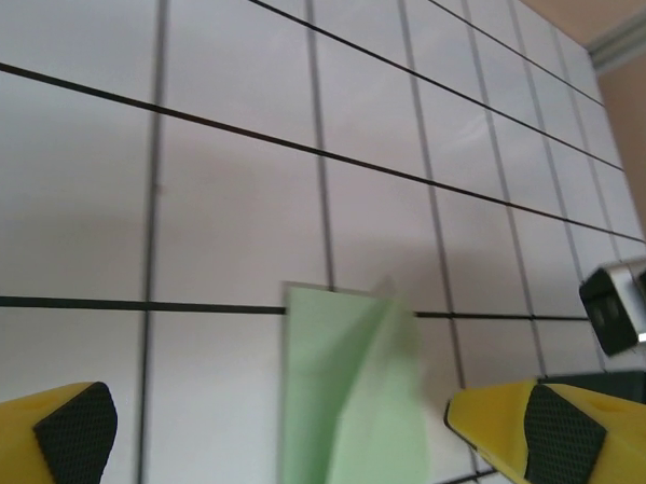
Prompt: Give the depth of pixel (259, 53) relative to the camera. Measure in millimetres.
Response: Roughly 264 mm.

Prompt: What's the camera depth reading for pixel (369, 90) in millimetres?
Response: Roughly 315 mm.

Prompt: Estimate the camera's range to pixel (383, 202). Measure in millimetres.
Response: Roughly 288 mm.

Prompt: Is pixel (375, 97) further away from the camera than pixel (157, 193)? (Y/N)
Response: Y.

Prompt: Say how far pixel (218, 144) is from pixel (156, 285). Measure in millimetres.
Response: Roughly 83 mm.

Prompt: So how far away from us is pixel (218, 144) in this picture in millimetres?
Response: Roughly 228 mm.

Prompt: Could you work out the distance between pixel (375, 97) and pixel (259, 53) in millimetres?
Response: Roughly 95 mm.

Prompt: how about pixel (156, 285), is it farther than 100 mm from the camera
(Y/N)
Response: Y.

